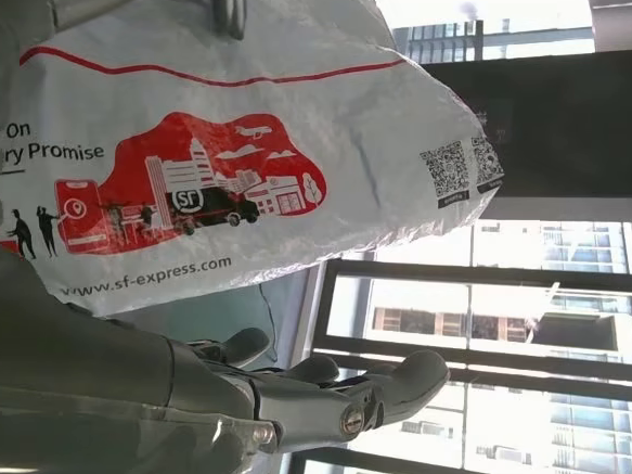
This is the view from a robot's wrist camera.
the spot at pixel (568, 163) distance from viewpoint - 362 millimetres
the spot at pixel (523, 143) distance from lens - 381 millimetres
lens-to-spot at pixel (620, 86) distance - 381 millimetres
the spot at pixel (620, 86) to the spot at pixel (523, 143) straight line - 95 millimetres
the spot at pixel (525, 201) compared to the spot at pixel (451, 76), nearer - the spot at pixel (525, 201)
